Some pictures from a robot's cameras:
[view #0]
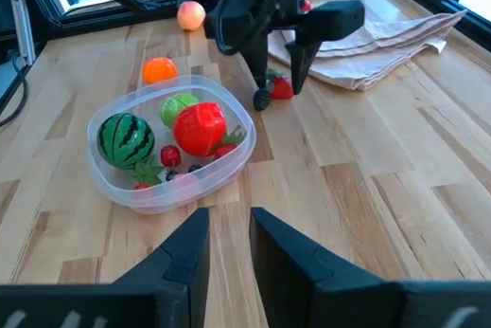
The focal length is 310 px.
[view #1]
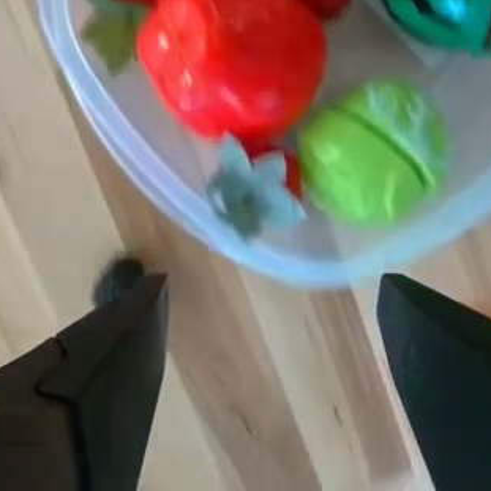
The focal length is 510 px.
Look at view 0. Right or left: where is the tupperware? left
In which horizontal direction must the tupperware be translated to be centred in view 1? left
